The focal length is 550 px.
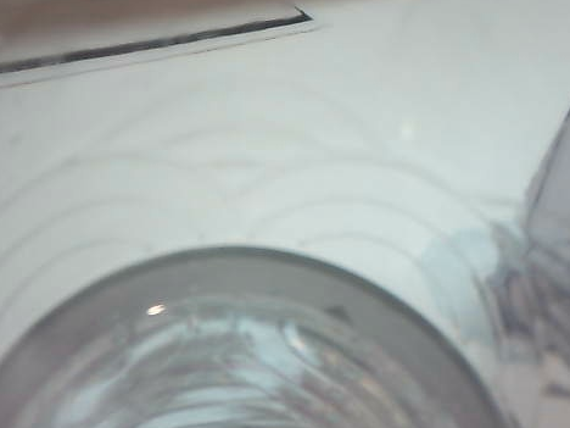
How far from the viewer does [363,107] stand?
0.388 m

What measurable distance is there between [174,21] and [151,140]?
0.169m

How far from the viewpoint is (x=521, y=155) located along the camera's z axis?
0.370 metres

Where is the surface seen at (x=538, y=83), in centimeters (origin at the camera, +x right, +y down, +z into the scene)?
(21.0, -10.8, 45.9)

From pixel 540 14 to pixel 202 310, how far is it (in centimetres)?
53.9

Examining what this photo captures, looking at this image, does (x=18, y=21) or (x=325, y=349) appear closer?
(x=325, y=349)

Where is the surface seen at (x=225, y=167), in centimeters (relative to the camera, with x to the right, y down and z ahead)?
(-3.4, -2.6, 31.3)

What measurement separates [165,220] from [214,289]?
5.0 centimetres

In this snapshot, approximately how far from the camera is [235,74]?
0.396 m

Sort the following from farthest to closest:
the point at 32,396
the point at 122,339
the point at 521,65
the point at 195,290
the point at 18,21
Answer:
1. the point at 521,65
2. the point at 18,21
3. the point at 195,290
4. the point at 122,339
5. the point at 32,396

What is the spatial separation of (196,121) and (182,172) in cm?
5.3

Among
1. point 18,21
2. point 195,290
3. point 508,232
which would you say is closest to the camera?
point 195,290

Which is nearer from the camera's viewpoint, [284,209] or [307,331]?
[307,331]

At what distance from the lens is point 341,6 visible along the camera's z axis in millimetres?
524

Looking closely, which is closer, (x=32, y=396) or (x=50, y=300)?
(x=32, y=396)

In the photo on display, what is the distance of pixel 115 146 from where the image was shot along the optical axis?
31.2 centimetres

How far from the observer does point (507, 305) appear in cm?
26.7

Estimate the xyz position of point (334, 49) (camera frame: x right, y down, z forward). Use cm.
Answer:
(4.1, -13.6, 45.3)

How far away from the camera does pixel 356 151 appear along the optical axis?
345 millimetres

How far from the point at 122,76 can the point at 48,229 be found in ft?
0.496

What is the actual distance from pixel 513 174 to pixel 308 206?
0.142m

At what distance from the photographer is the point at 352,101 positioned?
392 mm

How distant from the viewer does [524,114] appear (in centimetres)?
41.5
